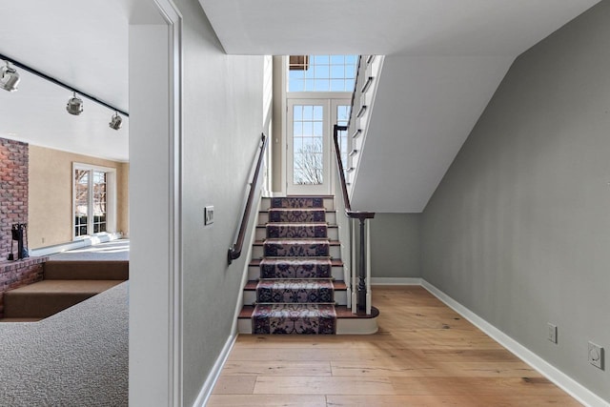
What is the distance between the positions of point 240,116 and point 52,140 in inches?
178

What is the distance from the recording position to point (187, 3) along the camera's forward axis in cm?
156

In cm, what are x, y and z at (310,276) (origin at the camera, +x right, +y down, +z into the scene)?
(5, 75, 326)

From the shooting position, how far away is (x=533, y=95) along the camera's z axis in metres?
2.20

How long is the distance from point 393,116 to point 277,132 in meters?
2.95

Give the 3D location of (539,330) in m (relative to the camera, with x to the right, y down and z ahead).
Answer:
(1.60, 0.86, 2.16)

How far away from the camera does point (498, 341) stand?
101 inches

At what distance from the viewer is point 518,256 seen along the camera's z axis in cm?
239

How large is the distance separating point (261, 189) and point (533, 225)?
3057mm

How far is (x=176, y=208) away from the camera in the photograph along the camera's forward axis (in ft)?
4.66

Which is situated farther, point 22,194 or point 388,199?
point 22,194

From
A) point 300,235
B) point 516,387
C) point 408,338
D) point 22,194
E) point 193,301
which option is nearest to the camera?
point 193,301

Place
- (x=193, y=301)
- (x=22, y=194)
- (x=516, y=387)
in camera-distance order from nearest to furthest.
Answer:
(x=193, y=301), (x=516, y=387), (x=22, y=194)

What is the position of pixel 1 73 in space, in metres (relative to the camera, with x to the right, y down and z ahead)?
(-2.28, -0.97, 2.38)

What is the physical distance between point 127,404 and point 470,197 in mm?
3140

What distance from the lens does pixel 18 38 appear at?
2139 mm

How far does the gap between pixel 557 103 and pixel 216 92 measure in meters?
2.16

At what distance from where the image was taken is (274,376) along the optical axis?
2092 millimetres

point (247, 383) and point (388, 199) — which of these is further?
point (388, 199)

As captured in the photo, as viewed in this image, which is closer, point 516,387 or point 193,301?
point 193,301

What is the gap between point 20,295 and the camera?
4.53 metres

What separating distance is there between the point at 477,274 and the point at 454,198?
825 millimetres

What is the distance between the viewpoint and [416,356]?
2357mm
